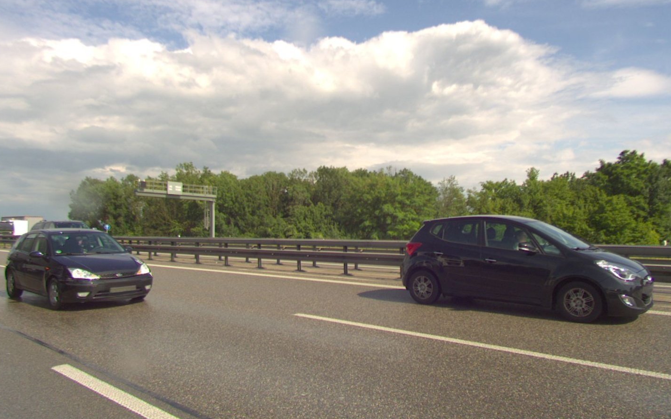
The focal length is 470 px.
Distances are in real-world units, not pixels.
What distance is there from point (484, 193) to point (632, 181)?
1576 centimetres

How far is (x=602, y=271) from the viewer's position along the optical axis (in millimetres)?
6906

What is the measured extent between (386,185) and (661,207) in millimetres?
28566

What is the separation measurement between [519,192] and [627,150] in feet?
39.8

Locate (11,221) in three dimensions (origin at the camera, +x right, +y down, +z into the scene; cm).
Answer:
(-4498, 155, 6515)

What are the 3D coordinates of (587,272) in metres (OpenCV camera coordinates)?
(3.79, 0.93, 7.05)

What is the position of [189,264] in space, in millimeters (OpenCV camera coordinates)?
(-6062, 2235, 19499)

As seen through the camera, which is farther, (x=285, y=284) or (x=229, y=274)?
(x=229, y=274)

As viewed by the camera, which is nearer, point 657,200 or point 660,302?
point 660,302

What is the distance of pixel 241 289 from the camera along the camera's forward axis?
10978 millimetres

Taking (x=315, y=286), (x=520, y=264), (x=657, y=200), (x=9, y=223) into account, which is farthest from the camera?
(x=9, y=223)

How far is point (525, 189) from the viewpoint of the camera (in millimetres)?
54875

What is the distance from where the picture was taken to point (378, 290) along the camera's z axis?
10398mm

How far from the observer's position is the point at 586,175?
56169 mm

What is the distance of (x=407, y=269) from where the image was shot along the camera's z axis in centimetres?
896

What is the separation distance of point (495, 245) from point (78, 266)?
25.6 ft

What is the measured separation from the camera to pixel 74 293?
8526 millimetres

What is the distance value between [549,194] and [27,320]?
53507mm

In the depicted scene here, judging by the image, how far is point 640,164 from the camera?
2031 inches

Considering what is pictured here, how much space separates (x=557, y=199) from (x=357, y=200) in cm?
2273

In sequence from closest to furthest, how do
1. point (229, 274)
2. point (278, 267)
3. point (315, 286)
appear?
1. point (315, 286)
2. point (229, 274)
3. point (278, 267)

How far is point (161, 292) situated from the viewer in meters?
10.7

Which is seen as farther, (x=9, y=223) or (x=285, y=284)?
(x=9, y=223)
